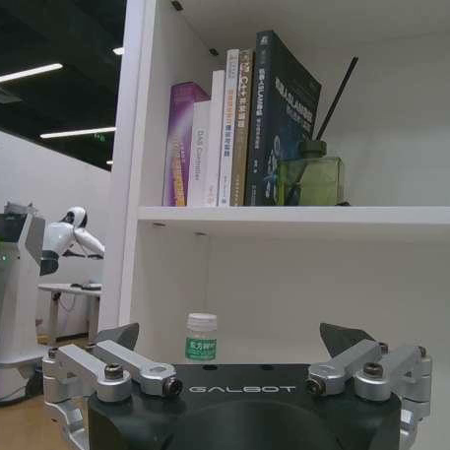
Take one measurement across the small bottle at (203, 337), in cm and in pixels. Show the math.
Physical size ≈ 3.8 cm
Opposite edges: (187, 337), (216, 338)
Size in pixels = sqrt((216 - 187)^2 + (338 - 337)^2) = 29 px
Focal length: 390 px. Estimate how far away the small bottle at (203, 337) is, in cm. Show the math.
Depth = focal length * physical size / size in pixels = 390 * 3.8 / 29 = 51.1 cm
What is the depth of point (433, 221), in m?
0.387
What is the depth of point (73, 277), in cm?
438.6
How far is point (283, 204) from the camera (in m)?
0.571
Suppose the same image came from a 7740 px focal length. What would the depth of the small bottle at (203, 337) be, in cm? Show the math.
Depth = focal length * physical size / size in pixels = 7740 * 3.8 / 29 = 1014.2 cm
